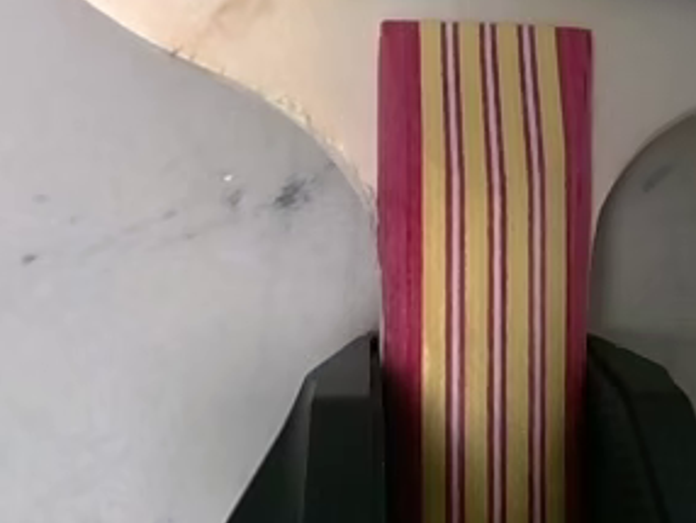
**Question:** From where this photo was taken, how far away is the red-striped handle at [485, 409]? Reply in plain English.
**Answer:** Maybe 113 mm.

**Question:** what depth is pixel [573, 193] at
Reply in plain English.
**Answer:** Close to 115 mm.

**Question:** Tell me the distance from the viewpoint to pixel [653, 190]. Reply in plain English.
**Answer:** Looks like 151 mm.

